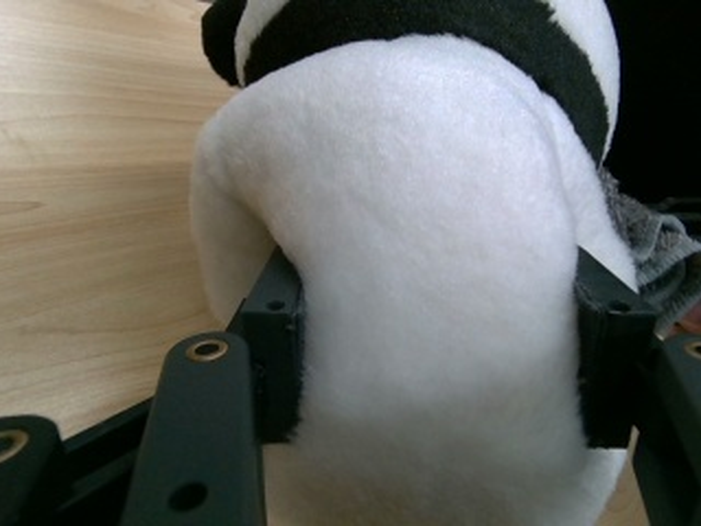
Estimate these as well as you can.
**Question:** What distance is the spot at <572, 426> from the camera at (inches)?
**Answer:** 3 inches

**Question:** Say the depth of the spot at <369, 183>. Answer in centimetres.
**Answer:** 8 centimetres

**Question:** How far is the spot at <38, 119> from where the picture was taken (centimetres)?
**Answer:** 24 centimetres

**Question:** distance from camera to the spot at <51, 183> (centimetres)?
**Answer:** 22 centimetres

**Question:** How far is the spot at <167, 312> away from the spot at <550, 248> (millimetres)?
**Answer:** 181 millimetres

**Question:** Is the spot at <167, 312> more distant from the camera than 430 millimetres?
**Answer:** no

